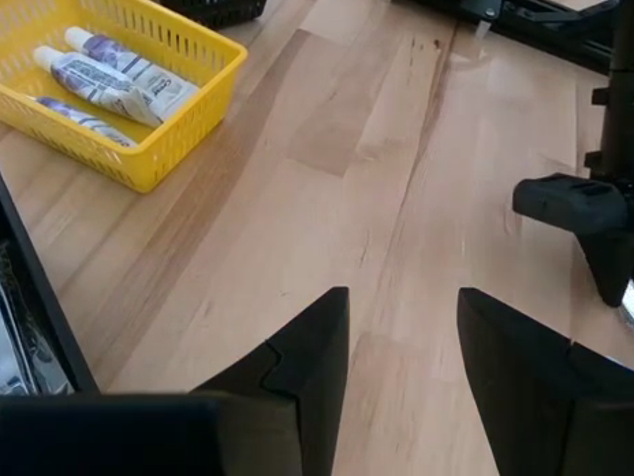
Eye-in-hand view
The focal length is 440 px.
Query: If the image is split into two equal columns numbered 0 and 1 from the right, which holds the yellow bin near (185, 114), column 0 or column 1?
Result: Column 1
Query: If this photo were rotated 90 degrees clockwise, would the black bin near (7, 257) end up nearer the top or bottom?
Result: Top
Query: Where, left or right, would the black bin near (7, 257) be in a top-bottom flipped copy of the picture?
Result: Left
